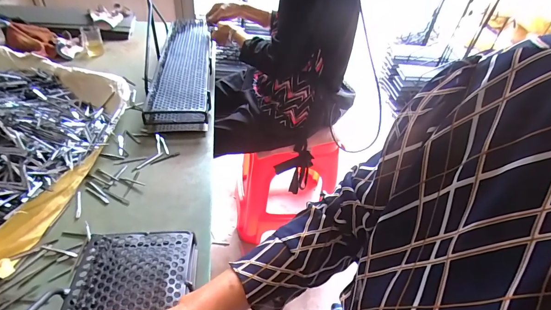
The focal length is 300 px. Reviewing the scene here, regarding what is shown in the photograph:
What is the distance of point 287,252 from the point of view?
0.349 meters

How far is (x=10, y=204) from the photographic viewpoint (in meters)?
0.477

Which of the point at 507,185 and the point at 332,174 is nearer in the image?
the point at 507,185

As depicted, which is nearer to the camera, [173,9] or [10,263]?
[10,263]

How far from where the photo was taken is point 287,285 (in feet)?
1.142

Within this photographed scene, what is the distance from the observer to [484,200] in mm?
212

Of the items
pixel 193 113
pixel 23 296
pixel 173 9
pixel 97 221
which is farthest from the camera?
pixel 173 9

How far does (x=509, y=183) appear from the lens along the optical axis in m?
0.201

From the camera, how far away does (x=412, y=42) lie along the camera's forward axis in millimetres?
2584

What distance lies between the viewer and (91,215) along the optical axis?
1.806 feet

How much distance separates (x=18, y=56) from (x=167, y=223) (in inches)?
30.55

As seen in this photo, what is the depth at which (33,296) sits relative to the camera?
43.5cm

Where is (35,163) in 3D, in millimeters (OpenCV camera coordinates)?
(-429, 15, 537)

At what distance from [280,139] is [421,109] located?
2.279 feet

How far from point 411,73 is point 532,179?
85.84 inches

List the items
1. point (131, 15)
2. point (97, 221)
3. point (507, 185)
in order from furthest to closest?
point (131, 15) → point (97, 221) → point (507, 185)

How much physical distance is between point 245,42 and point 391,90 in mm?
1626

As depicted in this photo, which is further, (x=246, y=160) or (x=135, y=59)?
(x=246, y=160)

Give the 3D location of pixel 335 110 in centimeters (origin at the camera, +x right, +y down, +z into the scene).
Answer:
(19.0, -14.2, 96.2)

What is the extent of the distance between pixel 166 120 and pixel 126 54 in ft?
1.901

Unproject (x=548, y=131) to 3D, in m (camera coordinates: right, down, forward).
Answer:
(0.165, -0.014, 0.186)

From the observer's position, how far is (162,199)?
599 mm

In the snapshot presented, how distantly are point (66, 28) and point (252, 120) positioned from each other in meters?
0.831
